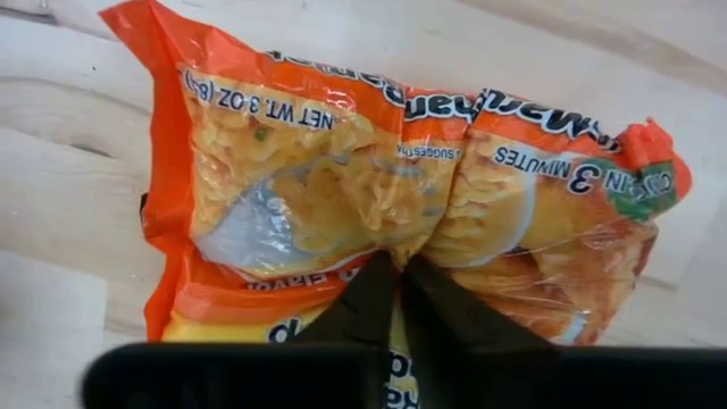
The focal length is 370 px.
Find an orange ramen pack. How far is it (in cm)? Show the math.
Position in the image: (326, 164)
Opposite edges: (152, 170), (690, 177)
Size in the image = √((690 − 152)² + (177 − 170)²) = 538 px
Physical size ≈ 13.5 cm
Distance = focal length × physical size ÷ size in the image = 370 × 13.5 ÷ 538 = 9.3 cm
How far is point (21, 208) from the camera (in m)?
0.121
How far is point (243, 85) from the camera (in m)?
0.088
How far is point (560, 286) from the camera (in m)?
0.094
